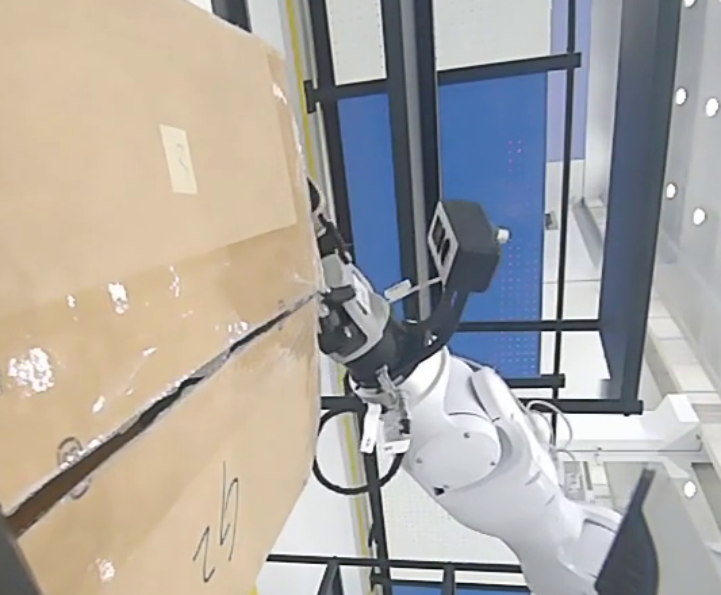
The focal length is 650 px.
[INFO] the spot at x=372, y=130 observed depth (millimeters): 3112
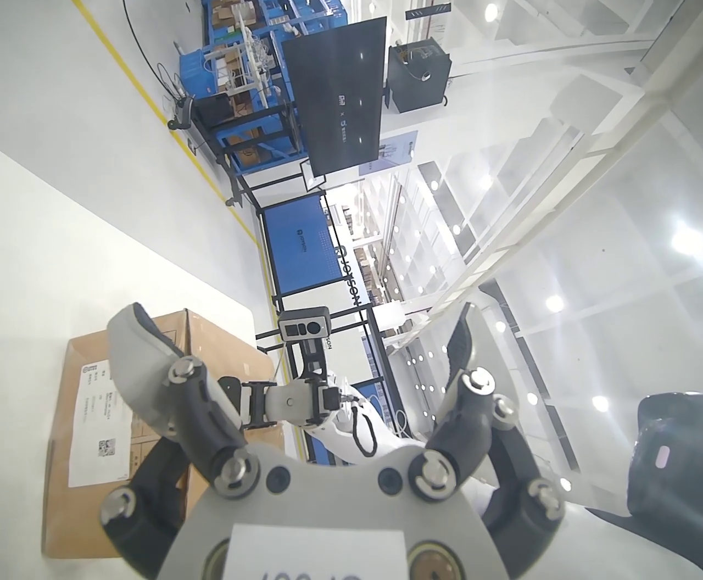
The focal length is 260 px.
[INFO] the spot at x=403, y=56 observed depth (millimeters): 2767
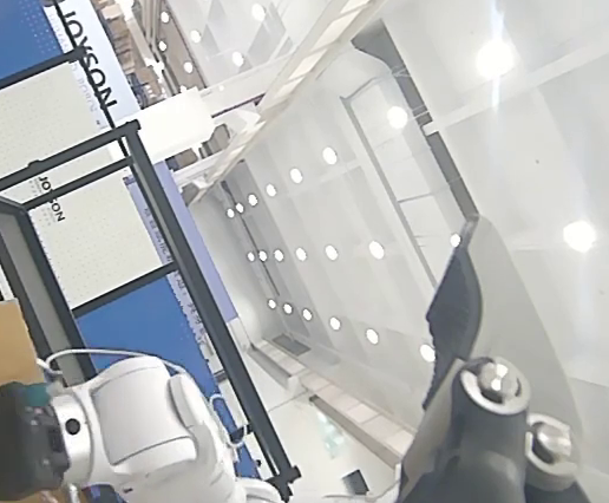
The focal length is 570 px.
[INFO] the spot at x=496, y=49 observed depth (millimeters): 4969
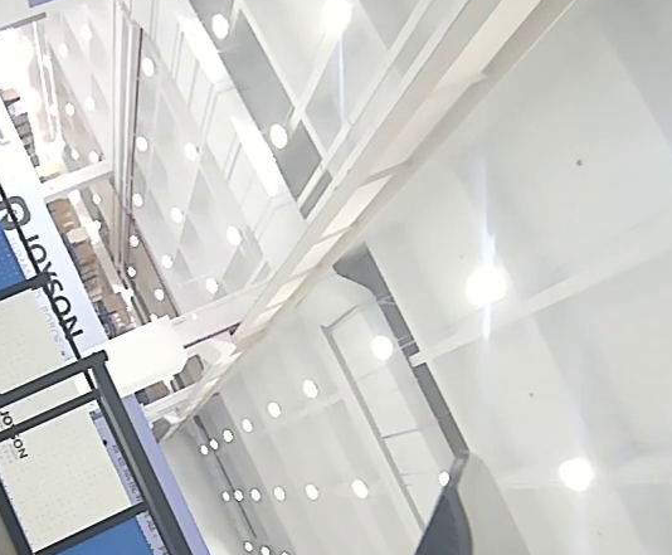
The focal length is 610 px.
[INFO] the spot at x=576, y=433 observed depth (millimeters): 4920
